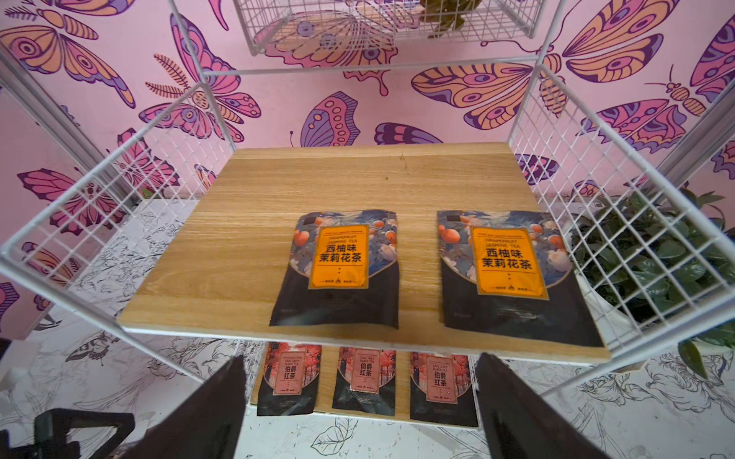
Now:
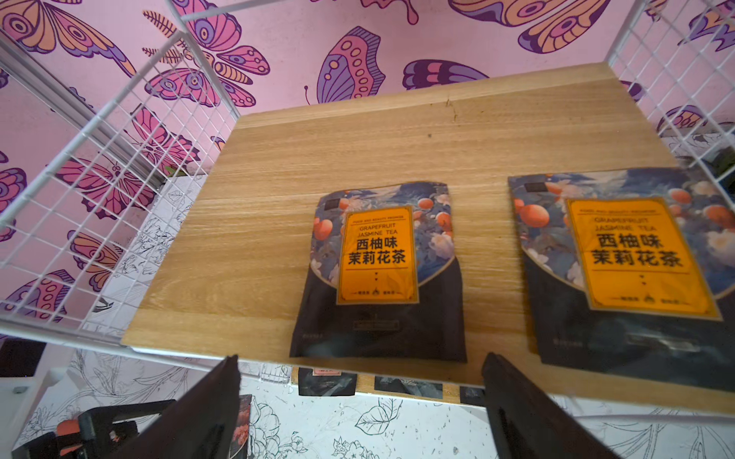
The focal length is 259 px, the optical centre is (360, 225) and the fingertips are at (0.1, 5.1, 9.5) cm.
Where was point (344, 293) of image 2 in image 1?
[315, 281]
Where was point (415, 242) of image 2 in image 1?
[369, 248]
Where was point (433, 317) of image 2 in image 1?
[377, 297]
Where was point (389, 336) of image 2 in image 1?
[345, 309]
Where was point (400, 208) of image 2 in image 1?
[361, 225]
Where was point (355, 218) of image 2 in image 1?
[327, 231]
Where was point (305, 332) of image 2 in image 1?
[283, 308]
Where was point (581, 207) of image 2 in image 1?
[479, 232]
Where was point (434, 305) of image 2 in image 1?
[378, 290]
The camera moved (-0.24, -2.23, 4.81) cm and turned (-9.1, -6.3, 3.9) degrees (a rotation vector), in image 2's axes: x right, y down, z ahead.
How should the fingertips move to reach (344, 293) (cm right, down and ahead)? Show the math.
Match in image 1: (315, 281)
Lens distortion: small
With the camera's turn undone = (315, 281) rotated by (9.1, 6.3, -3.9) degrees = (347, 240)
Parallax in y = 240 - 293 = -53 px
Pixels from centre = 240 - 225 = 15 px
Depth = (focal length · move down - pixels from centre · move ahead) / parallax = (259 · (-2.23) - 15 · 4.81) / (-53) = (-577.57 - 72.15) / (-53) = -649.72 / (-53) = 12.3 cm
Right of the camera ≈ -0.8 cm
Down from the camera ≈ 3.0 cm
Offset = (right, down, depth) - fingertips = (-0.8, 3.0, 12.3) - (0.1, 5.1, 9.5) = (-0.9, -2.1, 2.8) cm
Is that point where the fingertips would close? no
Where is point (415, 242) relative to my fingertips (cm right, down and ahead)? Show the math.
Match in image 1: (369, 248)
Lens distortion: small
With the camera's turn undone = (369, 248) rotated by (9.1, 6.3, -3.9) degrees = (398, 205)
Parallax in y = 205 - 242 = -37 px
Pixels from centre = 205 - 225 = -20 px
Depth = (focal length · move down - pixels from centre · move ahead) / parallax = (259 · (-2.23) - (-20) · 4.81) / (-37) = (-577.57 - (-96.2)) / (-37) = -481.37 / (-37) = 13.0 cm
Right of the camera = (x - centre x) · depth / focal length = (415 - 360) · 13.0 / 259 = 2.8 cm
Down from the camera = (y - centre y) · depth / focal length = (242 - 225) · 13.0 / 259 = 0.9 cm
Offset = (right, down, depth) - fingertips = (2.8, 0.9, 13.0) - (0.1, 5.1, 9.5) = (2.7, -4.2, 3.5) cm
Is that point where the fingertips would close? no
